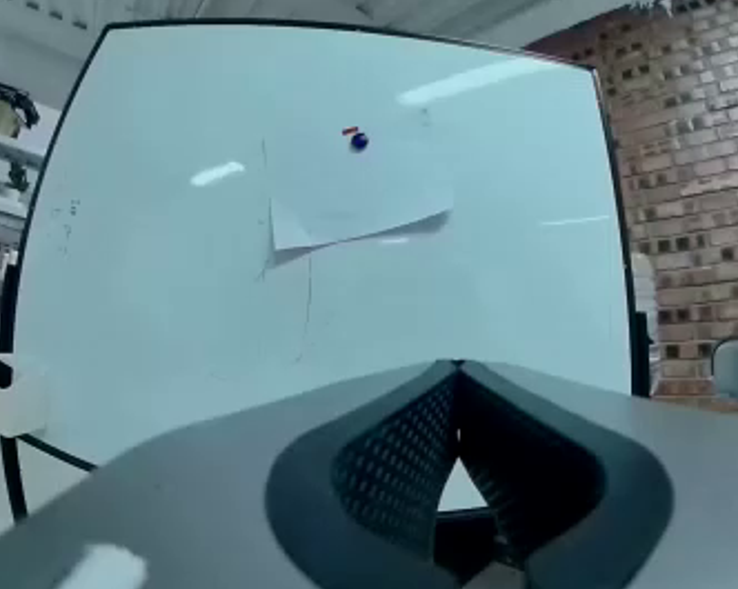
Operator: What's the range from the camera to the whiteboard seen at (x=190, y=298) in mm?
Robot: 508
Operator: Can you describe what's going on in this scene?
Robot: A gripper with dark, textured fingers points toward a large whiteboard with a black frame. A blank sheet of paper is held on the board by a small dark blue round piece, with a small red mark or piece beside it. A brick wall is visible on the right.
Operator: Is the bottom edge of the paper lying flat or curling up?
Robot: Curling up
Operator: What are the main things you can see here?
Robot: Whiteboard, paper, blue magnet, gripper, brick wall
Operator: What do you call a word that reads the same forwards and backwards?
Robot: It's called a palindrome, and "level" is an example.
